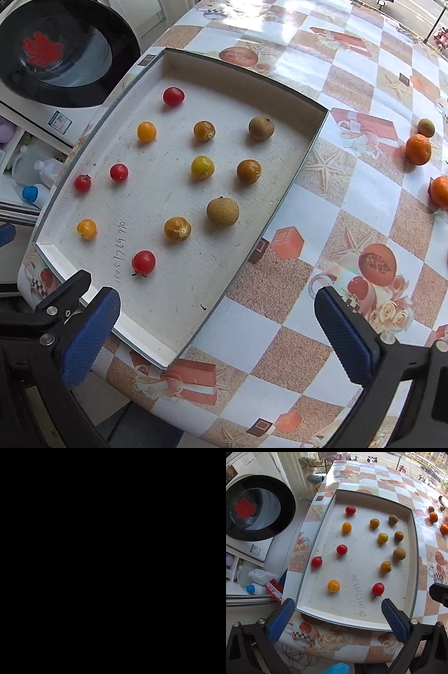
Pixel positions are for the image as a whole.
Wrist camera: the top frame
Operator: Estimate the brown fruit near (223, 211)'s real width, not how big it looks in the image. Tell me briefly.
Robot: Edge to edge, the brown fruit near (223, 211) spans 1.1in.
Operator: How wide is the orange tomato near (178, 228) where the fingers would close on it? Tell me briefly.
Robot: A grasp on the orange tomato near (178, 228) requires a jaw opening of about 0.9in.
